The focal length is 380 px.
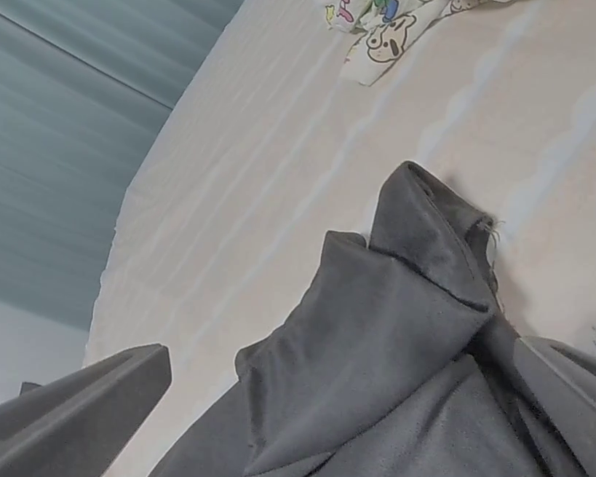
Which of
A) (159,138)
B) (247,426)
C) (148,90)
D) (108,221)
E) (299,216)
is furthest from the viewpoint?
(108,221)

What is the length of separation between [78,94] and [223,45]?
0.886 metres

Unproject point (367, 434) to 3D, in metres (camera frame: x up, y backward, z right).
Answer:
(-0.093, -0.171, 0.031)

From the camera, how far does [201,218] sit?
52.5 centimetres

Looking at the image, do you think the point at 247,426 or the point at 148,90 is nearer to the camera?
the point at 247,426

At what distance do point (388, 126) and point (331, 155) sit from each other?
6.3 centimetres

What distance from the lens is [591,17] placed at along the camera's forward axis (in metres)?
0.142

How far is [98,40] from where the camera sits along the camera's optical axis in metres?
1.340

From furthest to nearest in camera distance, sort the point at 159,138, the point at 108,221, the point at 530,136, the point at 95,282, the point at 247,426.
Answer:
the point at 95,282 > the point at 108,221 > the point at 159,138 > the point at 247,426 > the point at 530,136

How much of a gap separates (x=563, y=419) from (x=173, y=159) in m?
0.934

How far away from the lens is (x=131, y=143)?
1.675 metres

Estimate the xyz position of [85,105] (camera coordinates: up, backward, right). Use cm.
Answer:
(55.8, -151.3, -97.2)

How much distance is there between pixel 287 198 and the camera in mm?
343

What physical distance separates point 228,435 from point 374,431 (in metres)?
0.135

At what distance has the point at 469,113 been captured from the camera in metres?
0.200

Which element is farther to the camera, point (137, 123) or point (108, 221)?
point (108, 221)

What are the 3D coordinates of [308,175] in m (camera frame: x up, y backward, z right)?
(0.054, -0.327, 0.009)

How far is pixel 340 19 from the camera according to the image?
320 mm

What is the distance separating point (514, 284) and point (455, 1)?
0.207 metres

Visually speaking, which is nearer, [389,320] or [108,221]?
[389,320]

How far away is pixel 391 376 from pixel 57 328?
2699 millimetres

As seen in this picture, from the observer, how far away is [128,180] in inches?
70.92

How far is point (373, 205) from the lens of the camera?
24.4cm
